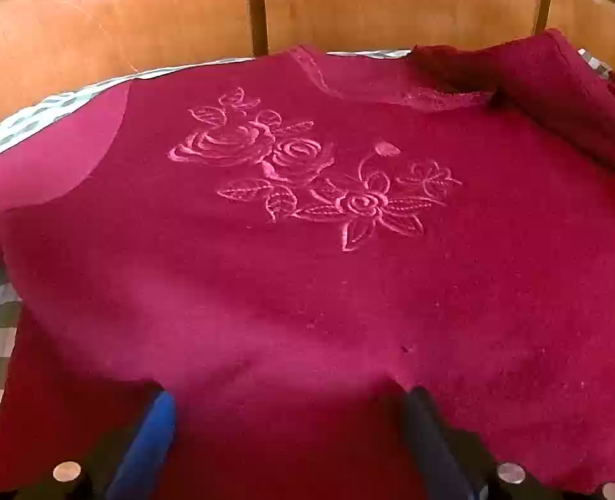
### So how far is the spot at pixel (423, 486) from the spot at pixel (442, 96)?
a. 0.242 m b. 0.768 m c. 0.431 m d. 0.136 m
a.

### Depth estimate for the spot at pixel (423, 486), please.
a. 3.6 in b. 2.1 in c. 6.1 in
a.

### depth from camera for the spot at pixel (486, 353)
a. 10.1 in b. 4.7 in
b.

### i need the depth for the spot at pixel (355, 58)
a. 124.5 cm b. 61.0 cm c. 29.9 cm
c.

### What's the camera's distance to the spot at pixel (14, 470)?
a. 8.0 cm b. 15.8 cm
a.

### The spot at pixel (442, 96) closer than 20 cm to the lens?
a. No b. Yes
a.

